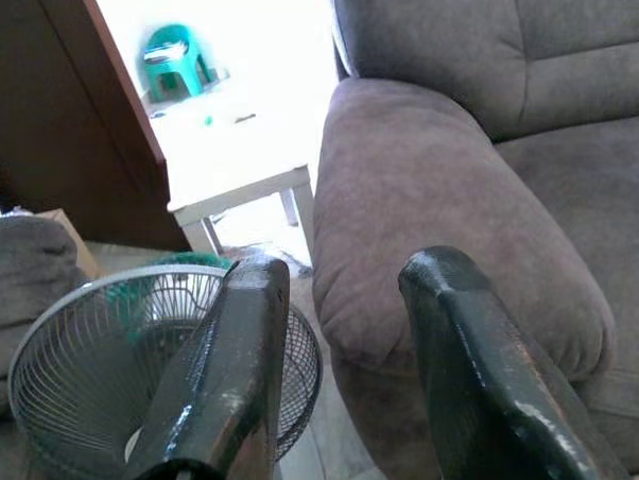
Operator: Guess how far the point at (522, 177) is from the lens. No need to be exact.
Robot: 25 in.
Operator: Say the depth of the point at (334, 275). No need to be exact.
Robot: 15 in.
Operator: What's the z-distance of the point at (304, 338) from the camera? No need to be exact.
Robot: 19 in.
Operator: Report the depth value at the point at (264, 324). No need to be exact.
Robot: 3 in.
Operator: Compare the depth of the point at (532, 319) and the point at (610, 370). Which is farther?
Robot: The point at (610, 370).
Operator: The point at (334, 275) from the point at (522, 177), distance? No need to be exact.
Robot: 16 in.
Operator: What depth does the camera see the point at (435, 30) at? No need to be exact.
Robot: 27 in.
